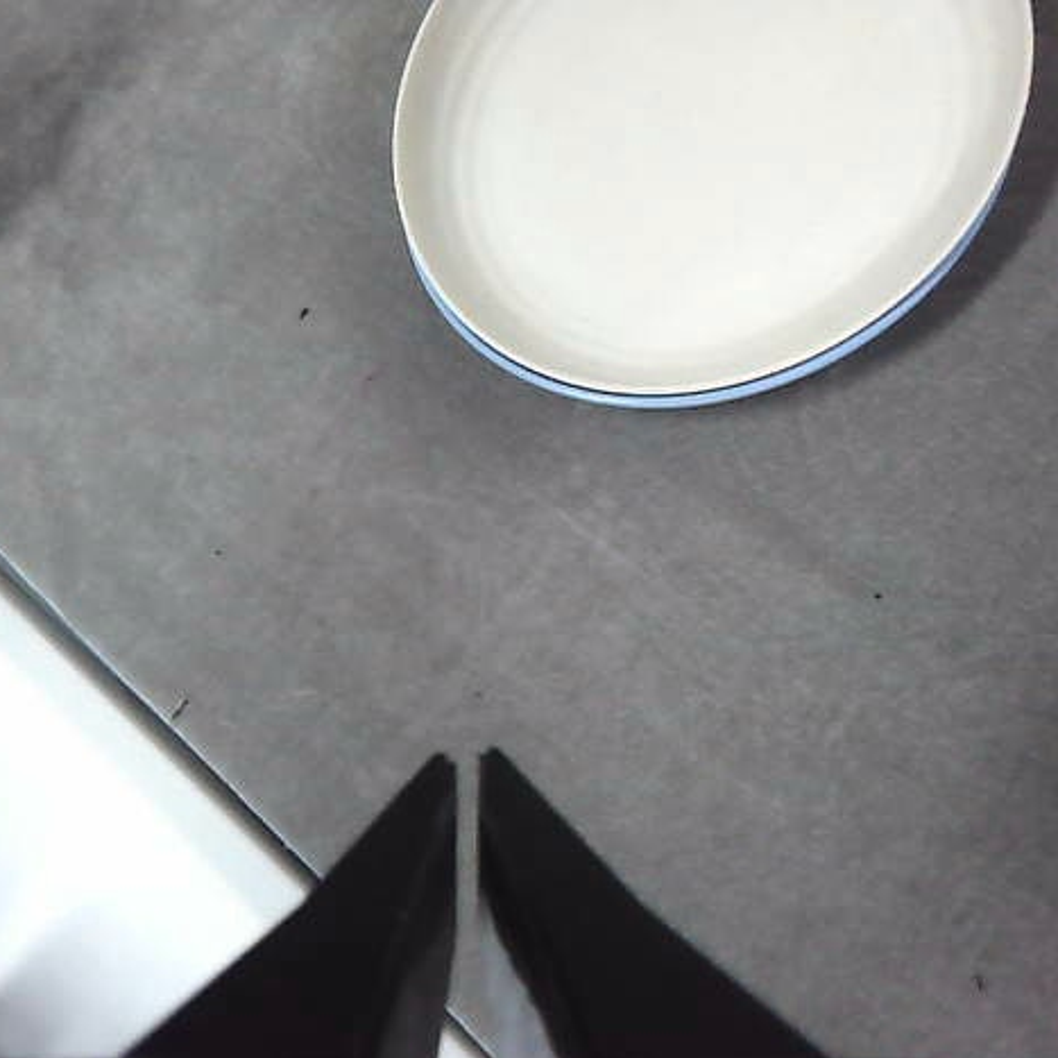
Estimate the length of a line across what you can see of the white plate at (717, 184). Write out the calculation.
True span ≈ 19.0 cm
Opposite edges: (397, 205), (993, 205)
Span in pixels = 993 - 397 = 596 px
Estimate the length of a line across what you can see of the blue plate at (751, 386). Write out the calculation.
True span ≈ 19.0 cm
Opposite edges: (397, 205), (993, 205)
Span in pixels = 993 - 397 = 596 px
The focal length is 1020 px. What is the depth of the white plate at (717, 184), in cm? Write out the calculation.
Depth = focal length × true span / span in pixels = 1020 × 19.0 / 596 = 32.5 cm
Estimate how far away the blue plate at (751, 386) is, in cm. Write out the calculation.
Depth = focal length × true span / span in pixels = 1020 × 19.0 / 596 = 32.5 cm
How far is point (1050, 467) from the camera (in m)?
0.299
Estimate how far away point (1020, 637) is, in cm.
29.0
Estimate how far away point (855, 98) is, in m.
0.336
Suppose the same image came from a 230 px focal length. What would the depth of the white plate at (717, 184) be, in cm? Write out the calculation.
Depth = focal length × true span / span in pixels = 230 × 19.0 / 596 = 7.3 cm
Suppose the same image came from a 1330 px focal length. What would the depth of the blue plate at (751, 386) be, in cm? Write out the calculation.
Depth = focal length × true span / span in pixels = 1330 × 19.0 / 596 = 42.4 cm
